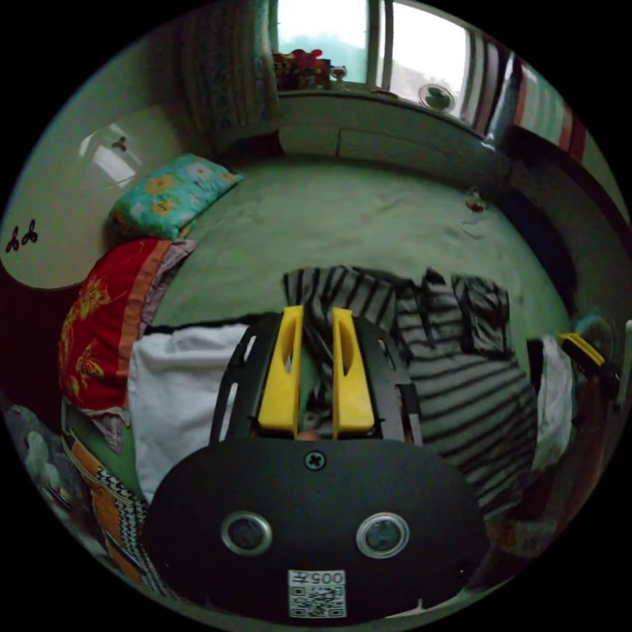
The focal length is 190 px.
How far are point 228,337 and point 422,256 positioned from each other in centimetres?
52.7

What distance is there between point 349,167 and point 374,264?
79.0 cm

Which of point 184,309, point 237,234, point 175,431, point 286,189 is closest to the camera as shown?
point 175,431

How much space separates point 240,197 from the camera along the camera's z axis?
2.053 ft

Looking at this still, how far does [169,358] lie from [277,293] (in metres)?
0.252

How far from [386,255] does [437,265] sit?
0.527 ft

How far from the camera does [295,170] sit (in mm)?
755

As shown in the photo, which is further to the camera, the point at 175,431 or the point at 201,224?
the point at 201,224

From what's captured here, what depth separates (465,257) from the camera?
49.0 centimetres

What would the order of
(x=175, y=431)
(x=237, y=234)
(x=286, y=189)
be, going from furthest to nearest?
1. (x=286, y=189)
2. (x=237, y=234)
3. (x=175, y=431)

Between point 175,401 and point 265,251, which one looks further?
point 265,251

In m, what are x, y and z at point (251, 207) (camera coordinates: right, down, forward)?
(-0.253, -0.418, 0.579)

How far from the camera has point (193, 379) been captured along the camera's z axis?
0.706 feet

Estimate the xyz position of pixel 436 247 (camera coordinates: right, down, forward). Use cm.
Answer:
(37.4, -24.0, 50.1)

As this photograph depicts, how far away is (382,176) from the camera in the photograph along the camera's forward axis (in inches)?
30.20

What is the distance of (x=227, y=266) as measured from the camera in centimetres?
44.2

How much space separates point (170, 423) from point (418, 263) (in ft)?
2.056

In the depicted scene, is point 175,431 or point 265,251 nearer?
point 175,431

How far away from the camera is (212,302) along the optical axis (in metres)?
0.392

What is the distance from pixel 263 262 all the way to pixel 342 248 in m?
0.211

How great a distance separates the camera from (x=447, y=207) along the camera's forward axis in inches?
26.03

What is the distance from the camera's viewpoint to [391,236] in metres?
0.508

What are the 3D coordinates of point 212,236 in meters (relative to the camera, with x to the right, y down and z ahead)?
(-0.355, -0.280, 0.509)
